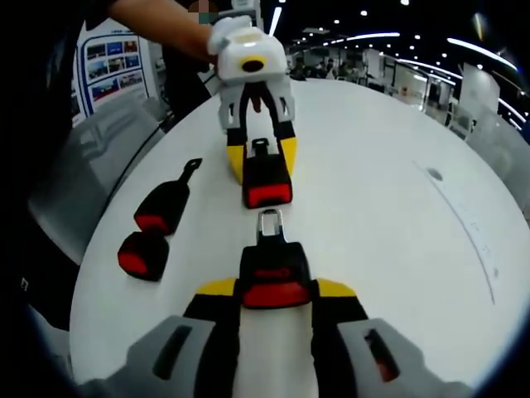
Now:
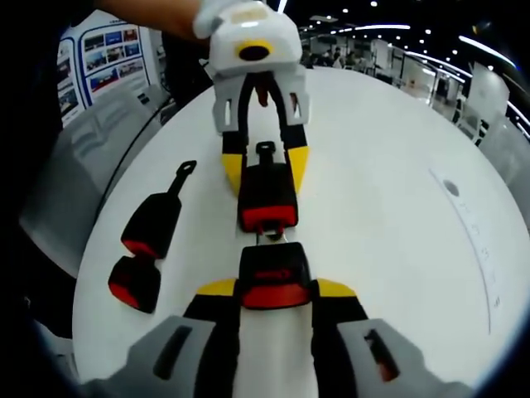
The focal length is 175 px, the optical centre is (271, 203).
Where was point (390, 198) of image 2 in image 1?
[374, 182]
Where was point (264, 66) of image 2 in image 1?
[259, 77]
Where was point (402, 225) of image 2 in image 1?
[386, 202]
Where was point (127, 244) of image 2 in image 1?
[140, 219]
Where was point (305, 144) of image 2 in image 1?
[293, 136]
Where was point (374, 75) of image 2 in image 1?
[366, 84]
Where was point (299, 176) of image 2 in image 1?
[291, 160]
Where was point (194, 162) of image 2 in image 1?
[199, 160]
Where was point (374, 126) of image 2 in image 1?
[361, 127]
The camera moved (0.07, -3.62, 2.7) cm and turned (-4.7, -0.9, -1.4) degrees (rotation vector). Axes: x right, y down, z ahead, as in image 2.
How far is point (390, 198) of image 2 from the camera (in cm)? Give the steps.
Match in image 1: (374, 182)
Lens distortion: too large to triangulate
Depth ≈ 17.5 cm
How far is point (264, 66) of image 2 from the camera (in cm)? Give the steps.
Match in image 1: (259, 77)
Lens distortion: too large to triangulate
Depth ≈ 11.7 cm
